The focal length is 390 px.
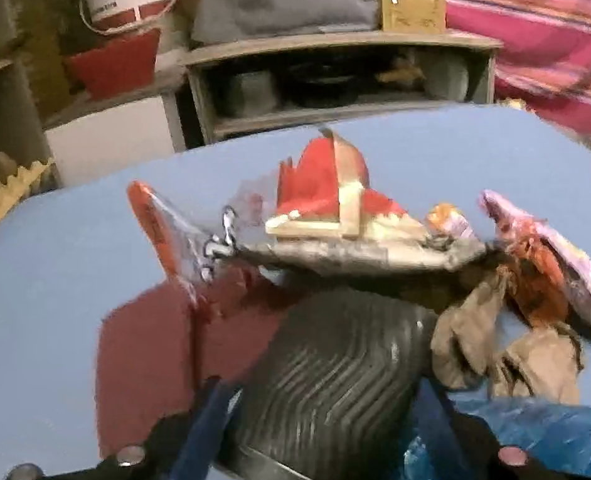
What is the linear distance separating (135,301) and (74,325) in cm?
7.5

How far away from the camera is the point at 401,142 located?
0.376 meters

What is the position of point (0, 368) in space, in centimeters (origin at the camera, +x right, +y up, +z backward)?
(-20.6, -8.1, -19.9)

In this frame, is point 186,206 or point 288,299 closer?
point 288,299

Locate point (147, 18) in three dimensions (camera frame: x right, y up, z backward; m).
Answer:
(-0.396, 0.595, -0.852)

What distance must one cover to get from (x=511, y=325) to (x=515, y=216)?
2.31 inches

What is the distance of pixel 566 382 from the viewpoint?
12.1 cm

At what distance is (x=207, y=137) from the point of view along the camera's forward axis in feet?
2.960

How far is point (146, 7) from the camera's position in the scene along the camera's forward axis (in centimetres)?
83.6

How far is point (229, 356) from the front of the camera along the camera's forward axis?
179 millimetres

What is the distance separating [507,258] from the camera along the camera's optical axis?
13.8 cm

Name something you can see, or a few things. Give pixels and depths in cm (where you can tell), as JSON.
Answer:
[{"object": "pink snack bag", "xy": [576, 269], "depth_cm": 14.6}, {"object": "blue plastic bag", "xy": [569, 464]}, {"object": "blue table", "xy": [36, 307], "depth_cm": 24.5}, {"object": "black ribbed paper cup", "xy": [325, 401], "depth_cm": 10.0}]

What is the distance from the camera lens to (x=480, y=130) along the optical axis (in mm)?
394

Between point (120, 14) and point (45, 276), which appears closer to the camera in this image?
point (45, 276)

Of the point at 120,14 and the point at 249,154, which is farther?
the point at 120,14

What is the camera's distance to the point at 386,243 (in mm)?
146

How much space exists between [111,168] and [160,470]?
0.869 meters

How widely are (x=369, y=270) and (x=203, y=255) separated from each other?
0.077m
